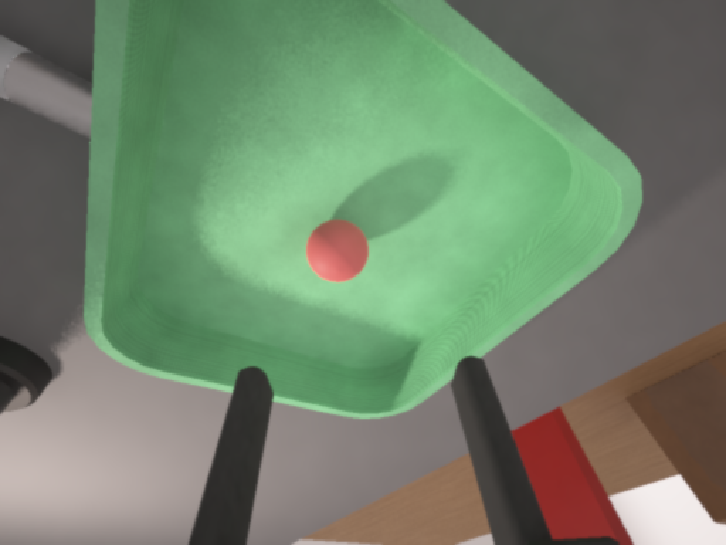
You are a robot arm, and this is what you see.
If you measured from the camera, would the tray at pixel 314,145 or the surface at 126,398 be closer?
the tray at pixel 314,145

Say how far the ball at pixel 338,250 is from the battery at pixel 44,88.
~0.128 meters

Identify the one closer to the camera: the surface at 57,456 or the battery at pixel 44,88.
the battery at pixel 44,88

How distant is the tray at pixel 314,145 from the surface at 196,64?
~0.056 meters

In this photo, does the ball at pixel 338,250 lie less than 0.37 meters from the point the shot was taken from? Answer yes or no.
yes

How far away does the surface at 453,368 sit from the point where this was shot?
~0.216 meters

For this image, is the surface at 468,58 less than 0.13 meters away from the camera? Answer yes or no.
yes

